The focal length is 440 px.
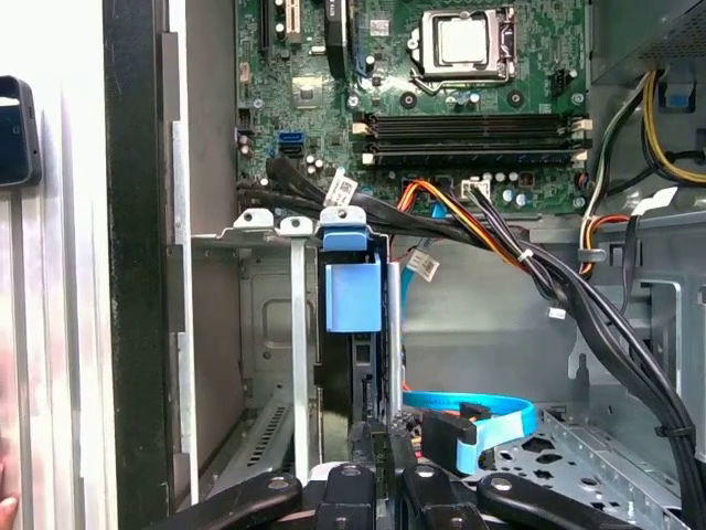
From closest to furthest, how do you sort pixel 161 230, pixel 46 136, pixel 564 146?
pixel 161 230 < pixel 564 146 < pixel 46 136

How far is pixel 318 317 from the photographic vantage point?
0.567 ft

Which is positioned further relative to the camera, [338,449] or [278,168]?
[278,168]

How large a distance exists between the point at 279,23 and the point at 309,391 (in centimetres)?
25.5

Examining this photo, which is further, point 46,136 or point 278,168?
point 46,136

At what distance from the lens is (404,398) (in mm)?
218

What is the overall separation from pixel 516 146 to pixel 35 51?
0.358 metres

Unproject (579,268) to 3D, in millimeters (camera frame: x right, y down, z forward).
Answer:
(164, -1, 314)

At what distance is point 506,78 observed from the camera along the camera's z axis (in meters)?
0.301

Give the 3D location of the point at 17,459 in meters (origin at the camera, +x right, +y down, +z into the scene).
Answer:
(-0.259, 0.146, 0.333)

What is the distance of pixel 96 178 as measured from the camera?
32.4 centimetres

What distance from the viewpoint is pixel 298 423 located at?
173mm

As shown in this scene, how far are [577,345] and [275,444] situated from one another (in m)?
0.188

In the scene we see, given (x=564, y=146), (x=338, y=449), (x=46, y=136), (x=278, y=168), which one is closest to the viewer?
(x=338, y=449)

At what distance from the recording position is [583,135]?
0.301 m

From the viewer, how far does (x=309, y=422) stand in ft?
0.570

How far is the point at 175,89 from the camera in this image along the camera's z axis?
155 millimetres

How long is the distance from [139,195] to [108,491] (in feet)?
0.964

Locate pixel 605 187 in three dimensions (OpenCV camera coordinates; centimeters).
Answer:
(17.4, -5.7, 29.9)

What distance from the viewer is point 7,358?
32.9cm

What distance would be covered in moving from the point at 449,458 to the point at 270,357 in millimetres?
222

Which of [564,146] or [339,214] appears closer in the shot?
[339,214]

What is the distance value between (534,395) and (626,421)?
0.066 meters
